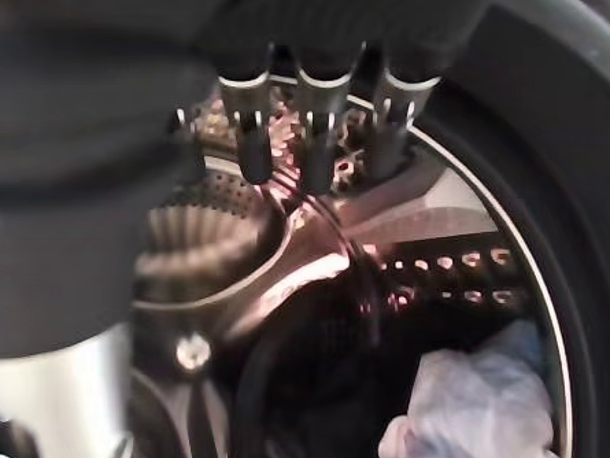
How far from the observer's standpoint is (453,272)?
440 mm

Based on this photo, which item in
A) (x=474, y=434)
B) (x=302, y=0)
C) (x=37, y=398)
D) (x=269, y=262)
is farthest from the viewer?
(x=269, y=262)

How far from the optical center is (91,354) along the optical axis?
0.326 ft

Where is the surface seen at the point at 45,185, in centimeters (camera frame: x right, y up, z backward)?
(-4.2, 0.7, -6.7)

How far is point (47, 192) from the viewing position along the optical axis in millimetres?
68

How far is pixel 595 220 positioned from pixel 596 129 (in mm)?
47

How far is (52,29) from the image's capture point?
0.175 feet

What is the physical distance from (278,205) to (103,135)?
1.718 ft

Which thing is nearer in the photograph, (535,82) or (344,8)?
(344,8)

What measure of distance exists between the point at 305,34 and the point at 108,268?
0.057 m

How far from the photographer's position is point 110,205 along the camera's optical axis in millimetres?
76

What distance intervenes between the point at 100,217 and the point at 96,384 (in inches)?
2.28

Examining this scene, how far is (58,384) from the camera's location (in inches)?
4.05

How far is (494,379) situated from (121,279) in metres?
0.233

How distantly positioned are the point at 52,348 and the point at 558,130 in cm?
17.8

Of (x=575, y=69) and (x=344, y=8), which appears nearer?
(x=344, y=8)

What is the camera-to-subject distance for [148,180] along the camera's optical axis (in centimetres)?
8.0

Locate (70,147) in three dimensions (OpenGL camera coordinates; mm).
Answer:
(-36, 13, -66)

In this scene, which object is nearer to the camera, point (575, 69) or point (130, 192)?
point (130, 192)

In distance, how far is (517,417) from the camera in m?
0.228

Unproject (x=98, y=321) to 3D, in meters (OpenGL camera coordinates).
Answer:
(-0.048, -0.021, -0.094)

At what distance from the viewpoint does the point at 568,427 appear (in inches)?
8.54

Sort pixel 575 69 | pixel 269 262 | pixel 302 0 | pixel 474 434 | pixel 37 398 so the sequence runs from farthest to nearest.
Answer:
pixel 269 262 → pixel 474 434 → pixel 575 69 → pixel 37 398 → pixel 302 0
